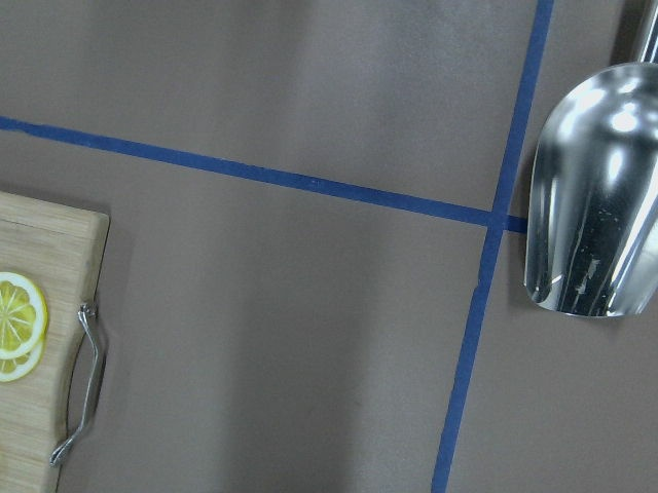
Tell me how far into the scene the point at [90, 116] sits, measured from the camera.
Depth: 34 centimetres.
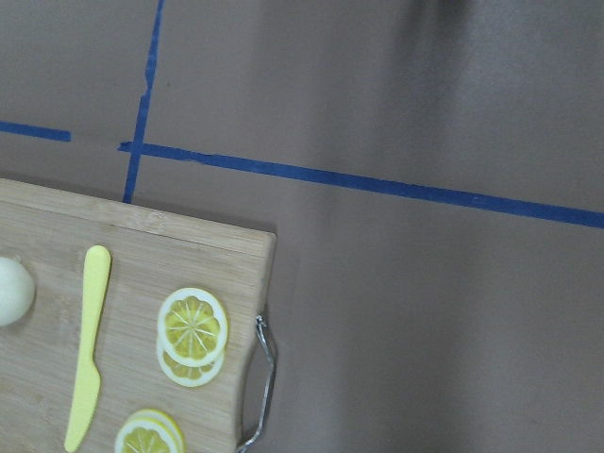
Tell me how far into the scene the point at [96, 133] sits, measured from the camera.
Depth: 39 centimetres.
